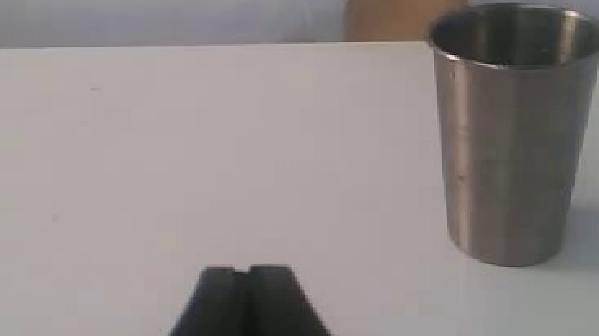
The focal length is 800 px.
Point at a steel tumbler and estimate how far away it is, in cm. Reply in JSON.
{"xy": [516, 131], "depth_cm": 38.7}
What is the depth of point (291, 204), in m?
0.50
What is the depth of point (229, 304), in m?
0.10
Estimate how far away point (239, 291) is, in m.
0.10
